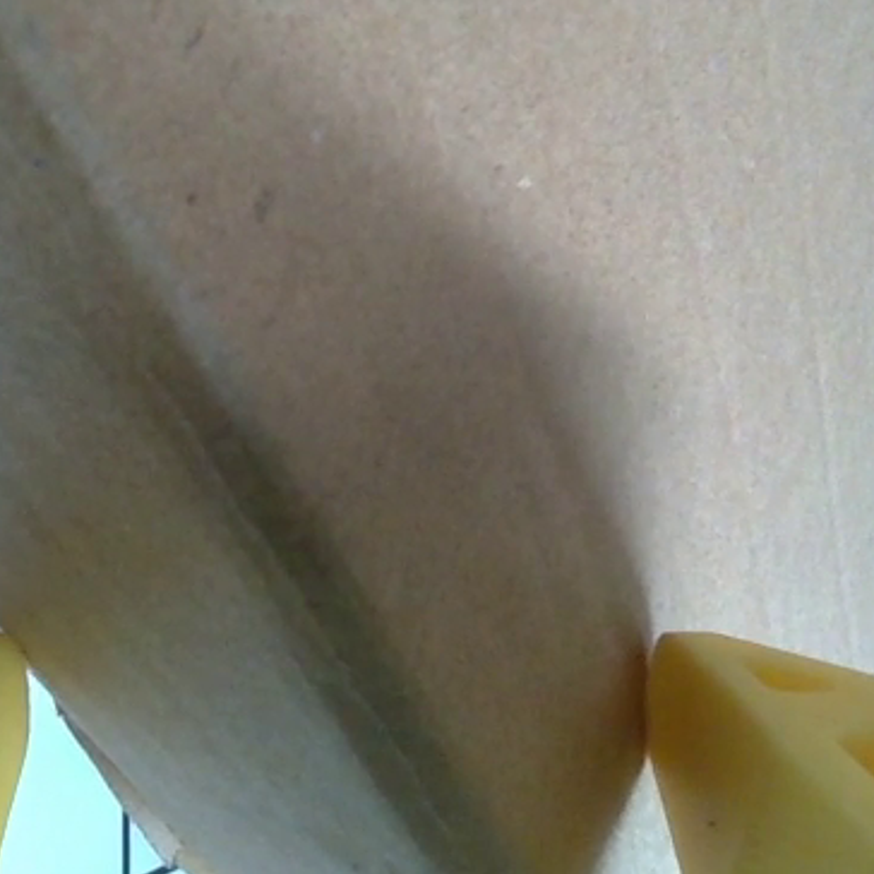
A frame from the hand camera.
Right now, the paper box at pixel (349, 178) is 2.2 inches from the gripper tips.
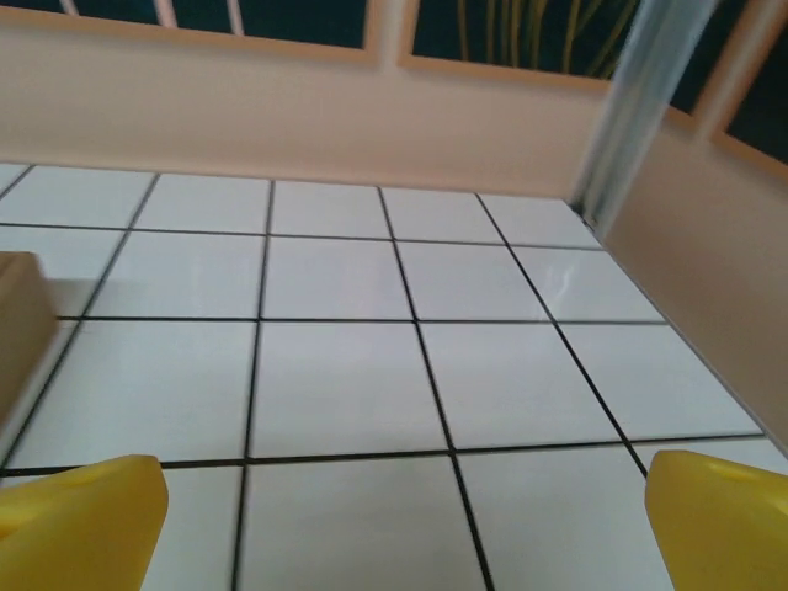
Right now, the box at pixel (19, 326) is 9.0 inches from the gripper tips.
